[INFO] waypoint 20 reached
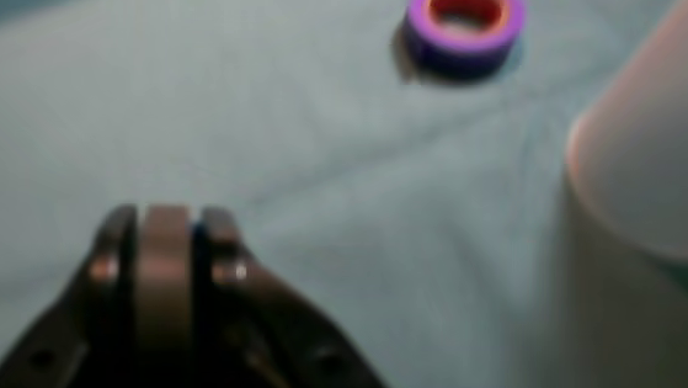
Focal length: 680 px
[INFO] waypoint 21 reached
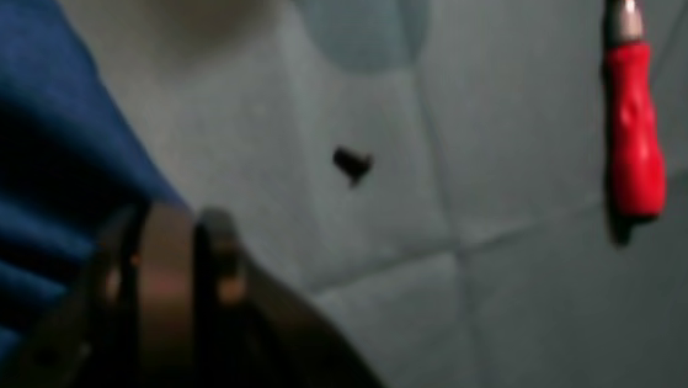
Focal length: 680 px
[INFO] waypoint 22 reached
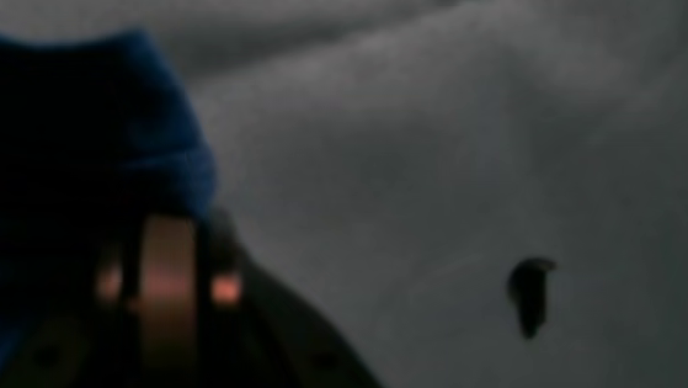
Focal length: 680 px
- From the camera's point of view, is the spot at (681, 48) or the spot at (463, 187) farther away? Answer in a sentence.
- The spot at (681, 48) sits farther back.
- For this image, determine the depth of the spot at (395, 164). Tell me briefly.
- Somewhere near 168 mm.
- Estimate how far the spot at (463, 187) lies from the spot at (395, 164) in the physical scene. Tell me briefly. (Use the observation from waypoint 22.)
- Approximately 19 mm.
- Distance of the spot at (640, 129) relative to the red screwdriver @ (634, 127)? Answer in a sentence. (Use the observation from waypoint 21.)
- It comes to 3 mm.
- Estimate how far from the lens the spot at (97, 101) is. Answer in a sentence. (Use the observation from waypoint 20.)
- I'd say 313 mm.
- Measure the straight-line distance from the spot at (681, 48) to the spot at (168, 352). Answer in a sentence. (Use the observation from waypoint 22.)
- It comes to 179 mm.
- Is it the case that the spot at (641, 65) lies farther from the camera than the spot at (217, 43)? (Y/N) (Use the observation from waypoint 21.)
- Y
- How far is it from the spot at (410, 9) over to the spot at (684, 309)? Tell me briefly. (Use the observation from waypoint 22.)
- About 108 mm apart.
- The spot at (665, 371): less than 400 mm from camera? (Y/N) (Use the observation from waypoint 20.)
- Y
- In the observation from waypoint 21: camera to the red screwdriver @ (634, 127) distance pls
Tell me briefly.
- Close to 361 mm.
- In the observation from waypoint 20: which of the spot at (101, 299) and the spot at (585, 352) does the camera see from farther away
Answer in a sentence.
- The farther one is the spot at (585, 352).
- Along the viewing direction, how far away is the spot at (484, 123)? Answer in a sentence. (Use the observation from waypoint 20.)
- I'd estimate 327 mm.
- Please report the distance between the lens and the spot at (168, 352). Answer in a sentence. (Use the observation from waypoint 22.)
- I'd estimate 89 mm.
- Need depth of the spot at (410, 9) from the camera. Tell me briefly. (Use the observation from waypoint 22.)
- Roughly 177 mm.
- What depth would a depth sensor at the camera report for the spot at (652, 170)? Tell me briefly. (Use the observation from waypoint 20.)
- Maybe 282 mm.
